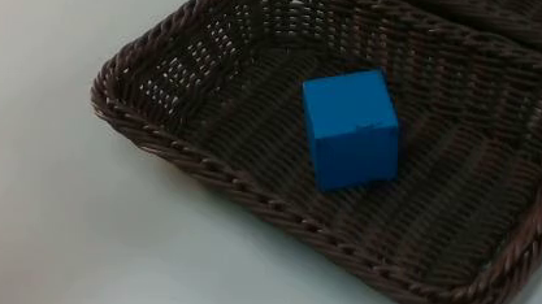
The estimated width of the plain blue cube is 51 mm.
